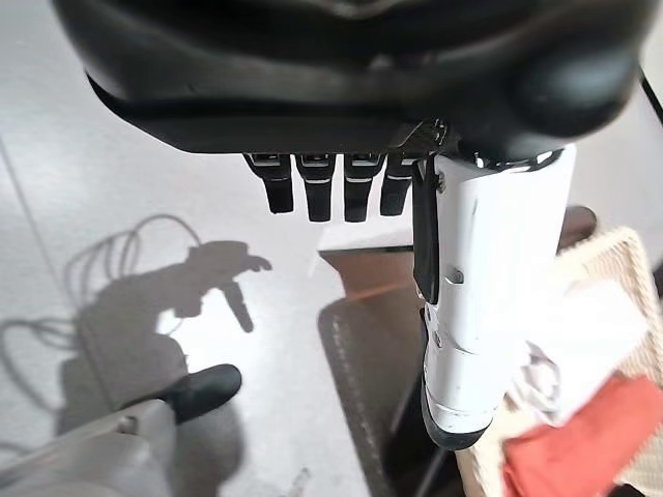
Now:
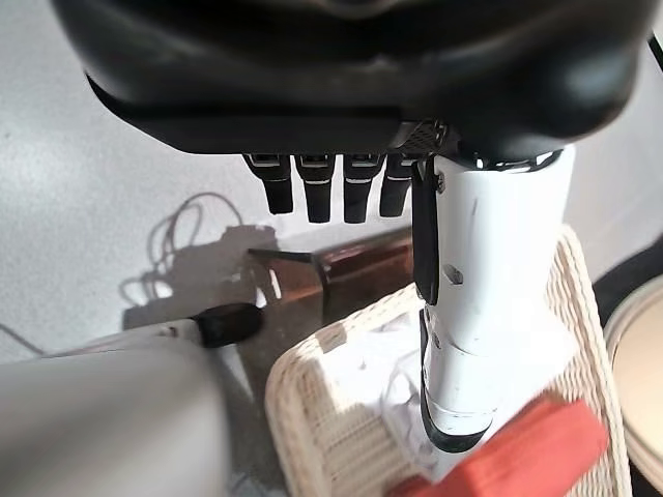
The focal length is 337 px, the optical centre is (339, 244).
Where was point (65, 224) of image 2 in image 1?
[165, 218]
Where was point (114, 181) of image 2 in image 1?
[207, 180]
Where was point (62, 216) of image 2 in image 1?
[163, 212]
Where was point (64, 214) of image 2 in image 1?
[165, 210]
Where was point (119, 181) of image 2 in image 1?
[211, 180]
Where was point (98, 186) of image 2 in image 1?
[194, 185]
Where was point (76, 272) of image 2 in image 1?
[175, 263]
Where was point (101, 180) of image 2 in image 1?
[195, 179]
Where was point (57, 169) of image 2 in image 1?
[158, 168]
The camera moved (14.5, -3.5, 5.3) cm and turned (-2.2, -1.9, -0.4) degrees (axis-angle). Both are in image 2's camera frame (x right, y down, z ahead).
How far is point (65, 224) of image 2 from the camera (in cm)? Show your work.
Match in image 1: (165, 218)
Lens distortion: small
Corrected for the turn = (165, 218) rotated by (2.2, 1.9, 0.4) degrees = (179, 204)
Disparity in x = 179 - 65 = 114 px
Pixels from centre = 179 - 339 = -160 px
Depth = (focal length × move right - pixels from centre × move ahead) / disparity = (337 × 14.5 - (-160) × 5.3) / 114 = (4886.5 - (-848)) / 114 = 5734.5 / 114 = 50.3 cm
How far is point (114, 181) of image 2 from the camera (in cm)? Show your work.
Match in image 1: (207, 180)
Lens distortion: small
Corrected for the turn = (207, 180) rotated by (2.2, 1.9, 0.4) degrees = (219, 166)
Disparity in x = 219 - 114 = 105 px
Pixels from centre = 219 - 339 = -120 px
Depth = (focal length × move right - pixels from centre × move ahead) / disparity = (337 × 14.5 - (-120) × 5.3) / 105 = (4886.5 - (-636)) / 105 = 5522.5 / 105 = 52.6 cm
